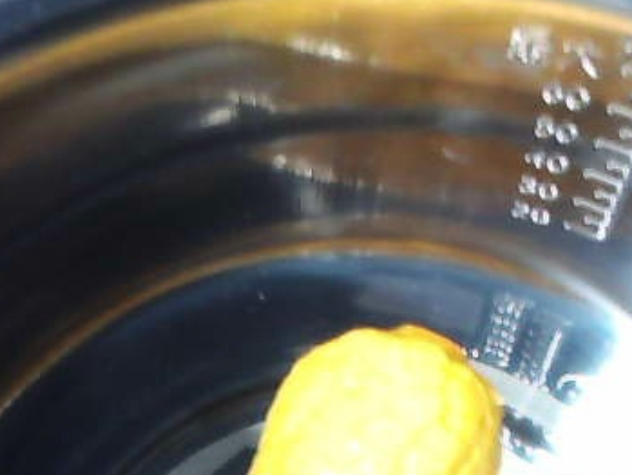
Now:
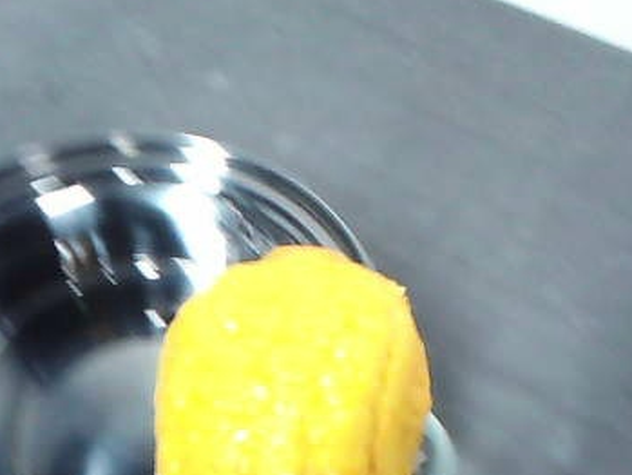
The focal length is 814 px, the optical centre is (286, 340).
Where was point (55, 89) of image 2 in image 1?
out of view
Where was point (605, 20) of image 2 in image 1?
out of view
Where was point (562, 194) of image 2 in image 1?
out of view
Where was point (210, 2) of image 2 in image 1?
out of view
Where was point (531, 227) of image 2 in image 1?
out of view
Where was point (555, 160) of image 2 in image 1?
out of view
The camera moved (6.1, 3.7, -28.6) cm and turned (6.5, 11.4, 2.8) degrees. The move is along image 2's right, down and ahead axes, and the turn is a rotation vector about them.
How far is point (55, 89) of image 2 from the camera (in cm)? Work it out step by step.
Match in image 1: out of view, so can't triangulate
Depth by eye ≈ 60.6 cm
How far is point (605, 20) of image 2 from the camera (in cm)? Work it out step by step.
Match in image 1: out of view, so can't triangulate
Depth by eye ≈ 62.9 cm
